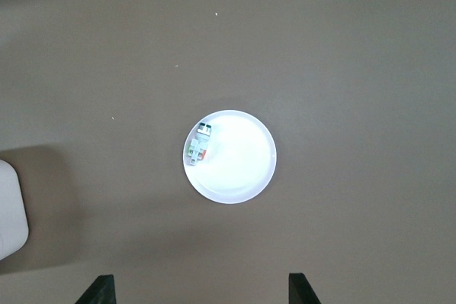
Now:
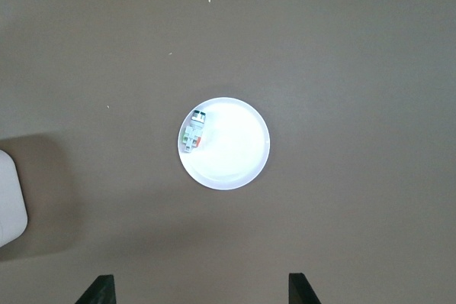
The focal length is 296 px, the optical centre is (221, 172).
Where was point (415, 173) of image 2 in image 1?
[423, 188]
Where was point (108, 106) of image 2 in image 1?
[113, 118]
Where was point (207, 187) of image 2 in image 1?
[212, 201]
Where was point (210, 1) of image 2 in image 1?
[216, 14]
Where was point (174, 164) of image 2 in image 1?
[179, 177]
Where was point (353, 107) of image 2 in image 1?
[360, 121]
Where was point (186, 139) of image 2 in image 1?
[191, 152]
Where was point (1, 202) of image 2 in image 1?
[2, 214]
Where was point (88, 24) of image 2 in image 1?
[94, 36]
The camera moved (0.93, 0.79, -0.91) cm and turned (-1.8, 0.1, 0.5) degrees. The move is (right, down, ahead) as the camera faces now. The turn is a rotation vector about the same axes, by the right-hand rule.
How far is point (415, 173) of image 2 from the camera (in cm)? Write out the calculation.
In image 1: (423, 188)
Lens distortion: small
Without the rotation = (423, 188) rotated by (1.8, -0.1, -0.5) degrees = (422, 177)
Disparity in x = 422 - 415 = 7 px, too small to triangulate
Estimated depth ≈ 60.8 cm
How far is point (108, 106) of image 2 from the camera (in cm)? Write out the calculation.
In image 1: (113, 118)
Lens distortion: small
Without the rotation = (113, 118) rotated by (1.8, -0.1, -0.5) degrees = (111, 109)
Disparity in x = 111 - 108 = 3 px, too small to triangulate
Estimated depth ≈ 60.7 cm
